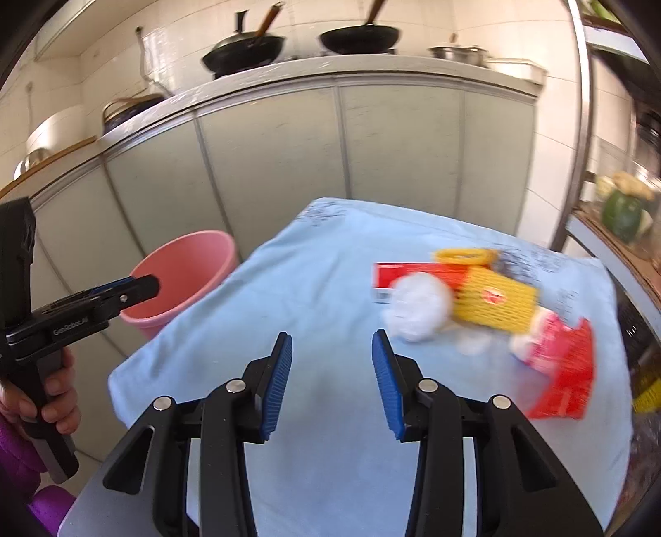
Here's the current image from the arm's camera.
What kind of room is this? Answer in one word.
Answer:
Kitchen
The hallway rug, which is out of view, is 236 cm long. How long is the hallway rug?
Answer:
The hallway rug is 236 cm long.
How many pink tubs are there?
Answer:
There is one pink tub.
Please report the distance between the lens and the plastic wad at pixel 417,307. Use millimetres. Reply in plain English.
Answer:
I'd say 191 millimeters.
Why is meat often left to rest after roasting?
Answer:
Resting helps the meat hold on to its juices when it is cut.
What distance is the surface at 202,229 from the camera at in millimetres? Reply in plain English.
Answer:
It's about 749 millimeters away.
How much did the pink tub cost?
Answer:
Can't tell from the photo.
